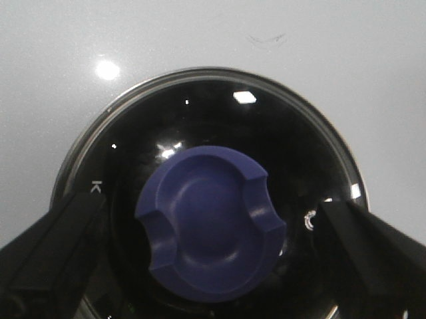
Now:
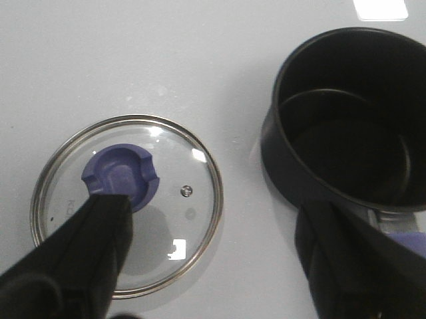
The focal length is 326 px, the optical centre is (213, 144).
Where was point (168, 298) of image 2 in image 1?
out of view
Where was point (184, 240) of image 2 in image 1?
out of view
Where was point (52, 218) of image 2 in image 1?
out of view
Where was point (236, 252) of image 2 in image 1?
out of view
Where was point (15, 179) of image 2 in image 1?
out of view
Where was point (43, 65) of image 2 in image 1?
out of view
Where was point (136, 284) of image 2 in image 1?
out of view
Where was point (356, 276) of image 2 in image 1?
on the gripper
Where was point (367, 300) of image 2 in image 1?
on the gripper
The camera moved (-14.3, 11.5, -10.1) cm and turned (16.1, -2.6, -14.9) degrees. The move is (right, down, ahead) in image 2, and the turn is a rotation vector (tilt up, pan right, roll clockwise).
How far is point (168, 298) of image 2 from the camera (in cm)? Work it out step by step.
Same point in image 1: out of view, so can't triangulate
Depth by eye: about 27.9 cm
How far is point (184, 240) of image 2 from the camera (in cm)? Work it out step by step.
Same point in image 1: out of view, so can't triangulate
Depth by eye: about 30.0 cm
